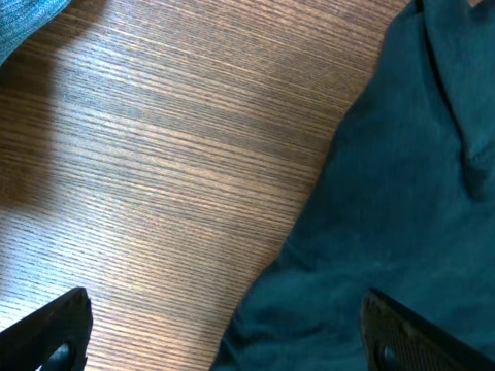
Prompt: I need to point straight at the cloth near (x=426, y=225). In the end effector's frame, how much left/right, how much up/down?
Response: Move 102 mm to the right and 20 mm down.

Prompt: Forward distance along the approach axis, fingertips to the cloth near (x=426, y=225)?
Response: 73 mm along the approach axis.

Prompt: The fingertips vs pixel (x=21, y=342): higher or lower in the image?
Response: The fingertips are higher in the image.

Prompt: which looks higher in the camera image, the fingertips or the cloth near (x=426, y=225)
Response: In the camera image, the cloth near (x=426, y=225) appears higher than the fingertips.

